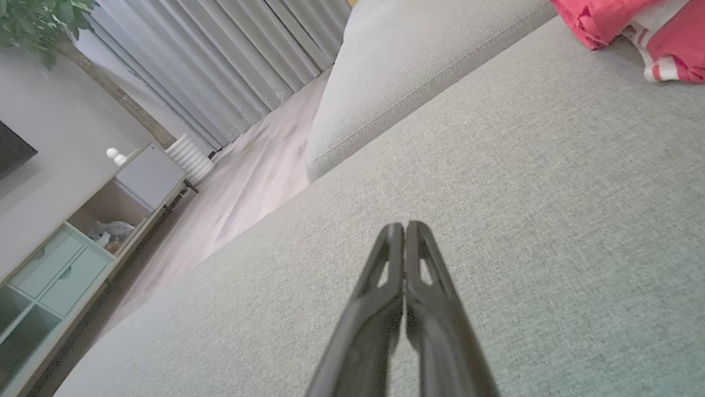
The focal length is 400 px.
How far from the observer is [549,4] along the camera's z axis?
0.55 meters

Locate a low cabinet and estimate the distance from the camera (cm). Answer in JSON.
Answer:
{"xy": [42, 285], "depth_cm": 199.1}

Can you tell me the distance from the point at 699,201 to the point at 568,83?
141 mm

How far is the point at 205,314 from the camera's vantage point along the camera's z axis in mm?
378

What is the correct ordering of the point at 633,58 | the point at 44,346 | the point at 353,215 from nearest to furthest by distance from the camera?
the point at 633,58 < the point at 353,215 < the point at 44,346

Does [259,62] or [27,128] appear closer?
[27,128]

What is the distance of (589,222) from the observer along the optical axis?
175 millimetres

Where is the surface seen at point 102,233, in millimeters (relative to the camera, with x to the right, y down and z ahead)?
(-1509, 216, 2599)

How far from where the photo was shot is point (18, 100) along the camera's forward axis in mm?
2773

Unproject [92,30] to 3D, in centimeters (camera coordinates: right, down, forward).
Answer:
(-220.9, -143.6, 365.2)

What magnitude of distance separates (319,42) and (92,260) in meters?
2.41

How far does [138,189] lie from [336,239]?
9.130ft

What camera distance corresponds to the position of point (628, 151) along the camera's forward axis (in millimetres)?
187

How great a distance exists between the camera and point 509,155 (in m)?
0.24

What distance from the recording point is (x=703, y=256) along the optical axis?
0.13 metres

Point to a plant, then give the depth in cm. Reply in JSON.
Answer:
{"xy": [26, 0], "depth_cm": 273.8}

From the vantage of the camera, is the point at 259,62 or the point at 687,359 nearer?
the point at 687,359

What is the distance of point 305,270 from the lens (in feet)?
1.02

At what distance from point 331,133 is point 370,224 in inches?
17.23
